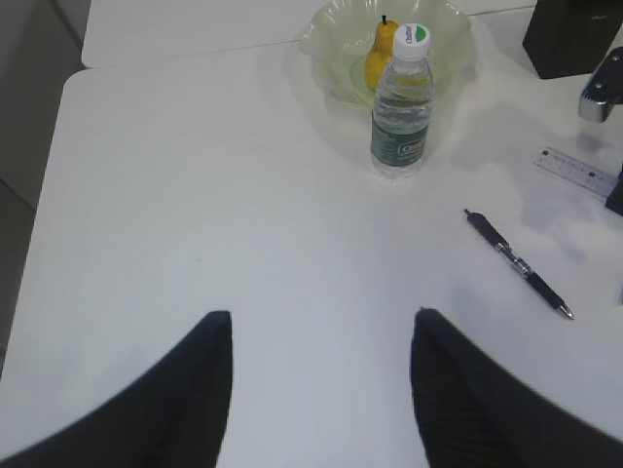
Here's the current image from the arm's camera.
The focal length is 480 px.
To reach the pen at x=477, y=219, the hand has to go right.
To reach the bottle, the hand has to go right.
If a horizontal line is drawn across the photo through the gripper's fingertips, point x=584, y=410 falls below it.
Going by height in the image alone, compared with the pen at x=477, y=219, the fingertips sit lower.
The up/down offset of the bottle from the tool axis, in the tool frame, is 23 mm up.
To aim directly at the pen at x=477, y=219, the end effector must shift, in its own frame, down.
